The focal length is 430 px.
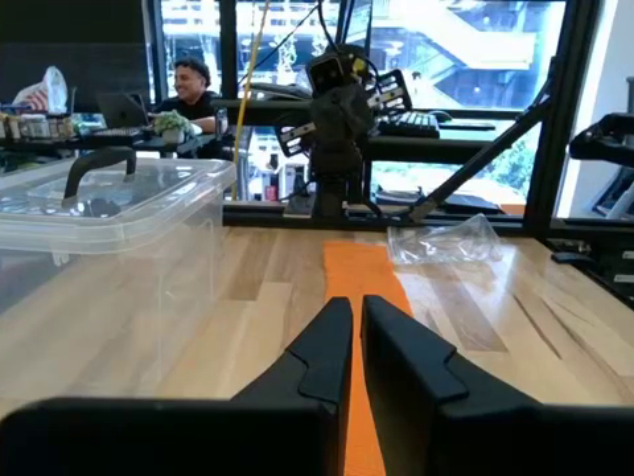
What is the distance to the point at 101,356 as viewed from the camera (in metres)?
0.315

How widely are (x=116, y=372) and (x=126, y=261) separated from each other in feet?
0.304

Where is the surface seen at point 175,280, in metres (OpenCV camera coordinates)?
(-0.119, 0.036, 0.354)

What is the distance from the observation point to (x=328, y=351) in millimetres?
73

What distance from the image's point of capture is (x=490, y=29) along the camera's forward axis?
286.4 centimetres

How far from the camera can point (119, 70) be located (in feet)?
9.994

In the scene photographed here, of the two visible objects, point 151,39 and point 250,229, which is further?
point 151,39

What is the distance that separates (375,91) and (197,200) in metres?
0.329

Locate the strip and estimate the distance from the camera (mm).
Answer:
(361, 275), 529 mm

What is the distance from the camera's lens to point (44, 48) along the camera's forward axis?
2.962 m

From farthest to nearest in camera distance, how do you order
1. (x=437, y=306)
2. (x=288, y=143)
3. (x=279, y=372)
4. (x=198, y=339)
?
(x=288, y=143), (x=437, y=306), (x=198, y=339), (x=279, y=372)

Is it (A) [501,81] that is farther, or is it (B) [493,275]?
(A) [501,81]

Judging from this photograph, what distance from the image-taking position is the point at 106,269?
29.2 centimetres

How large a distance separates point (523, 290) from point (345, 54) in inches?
14.35

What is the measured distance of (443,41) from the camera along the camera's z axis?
2.916 metres

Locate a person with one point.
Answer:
(193,81)

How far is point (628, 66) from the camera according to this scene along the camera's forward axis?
2793mm

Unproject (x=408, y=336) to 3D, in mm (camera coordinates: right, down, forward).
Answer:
(17, 18, 79)

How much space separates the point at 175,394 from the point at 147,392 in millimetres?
25
